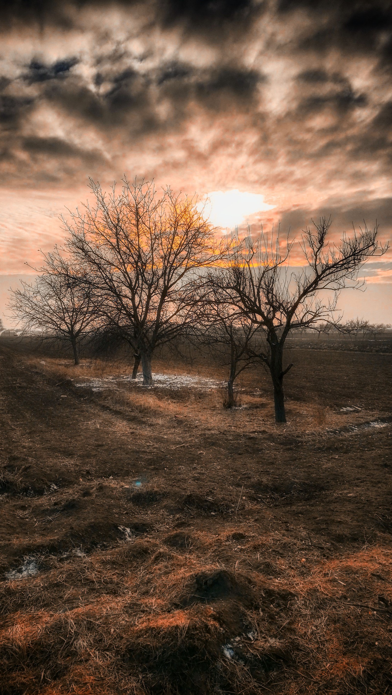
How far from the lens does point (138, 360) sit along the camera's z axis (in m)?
19.0

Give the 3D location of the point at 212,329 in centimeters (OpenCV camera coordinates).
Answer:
(72, -76, 1472)

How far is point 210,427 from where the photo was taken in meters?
9.26

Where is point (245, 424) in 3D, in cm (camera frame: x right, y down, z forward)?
(143, 222, 977)

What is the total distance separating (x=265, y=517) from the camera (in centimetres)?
455

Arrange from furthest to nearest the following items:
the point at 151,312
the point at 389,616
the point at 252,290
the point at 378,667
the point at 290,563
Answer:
1. the point at 151,312
2. the point at 252,290
3. the point at 290,563
4. the point at 389,616
5. the point at 378,667

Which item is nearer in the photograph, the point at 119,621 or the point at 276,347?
the point at 119,621

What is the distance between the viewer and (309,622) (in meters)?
2.61

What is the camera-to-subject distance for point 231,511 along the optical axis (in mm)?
4785

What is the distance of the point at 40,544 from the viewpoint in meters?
3.67

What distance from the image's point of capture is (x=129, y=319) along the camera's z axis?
653 inches

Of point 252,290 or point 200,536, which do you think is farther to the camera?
point 252,290

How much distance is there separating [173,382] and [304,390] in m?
6.65

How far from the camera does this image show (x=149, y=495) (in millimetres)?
5215

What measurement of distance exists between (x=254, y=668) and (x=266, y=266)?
28.7ft

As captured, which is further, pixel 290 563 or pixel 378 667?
pixel 290 563

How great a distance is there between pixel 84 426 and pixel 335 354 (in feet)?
109

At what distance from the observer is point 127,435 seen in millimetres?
8516

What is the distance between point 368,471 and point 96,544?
4.91m

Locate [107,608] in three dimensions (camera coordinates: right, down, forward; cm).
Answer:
(-72, 210, 274)

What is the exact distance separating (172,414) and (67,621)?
8.27 m

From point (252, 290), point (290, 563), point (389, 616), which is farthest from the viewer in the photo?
point (252, 290)

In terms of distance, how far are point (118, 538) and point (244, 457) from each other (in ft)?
11.8
